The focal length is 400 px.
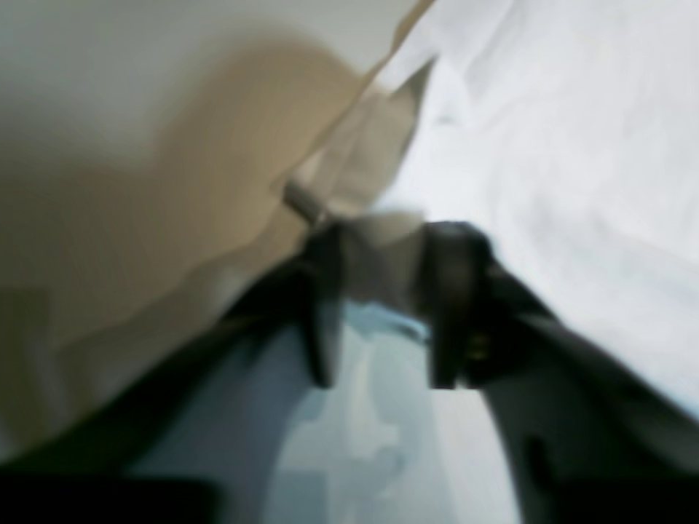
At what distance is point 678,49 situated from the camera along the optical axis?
0.633 feet

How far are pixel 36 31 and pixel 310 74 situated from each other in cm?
9.8

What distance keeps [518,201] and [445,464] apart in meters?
0.11

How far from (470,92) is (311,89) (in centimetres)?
7.0

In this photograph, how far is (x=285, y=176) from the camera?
158mm

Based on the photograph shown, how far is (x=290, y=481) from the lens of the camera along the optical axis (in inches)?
5.42

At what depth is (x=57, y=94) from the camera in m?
0.15

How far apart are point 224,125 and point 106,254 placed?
6.3 cm

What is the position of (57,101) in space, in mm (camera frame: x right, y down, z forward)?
(-105, -58, 155)

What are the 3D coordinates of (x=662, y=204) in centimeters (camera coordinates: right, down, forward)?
(14.9, -2.7, 17.2)

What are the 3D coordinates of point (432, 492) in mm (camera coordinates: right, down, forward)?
(30, 83, 139)

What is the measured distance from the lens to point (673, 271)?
0.16m

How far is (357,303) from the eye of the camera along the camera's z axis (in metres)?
0.15

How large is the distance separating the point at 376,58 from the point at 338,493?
0.17 m

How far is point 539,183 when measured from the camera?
0.542ft

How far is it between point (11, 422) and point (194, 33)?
151 millimetres

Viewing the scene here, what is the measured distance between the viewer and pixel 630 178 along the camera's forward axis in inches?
6.85

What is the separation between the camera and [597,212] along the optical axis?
6.45 inches
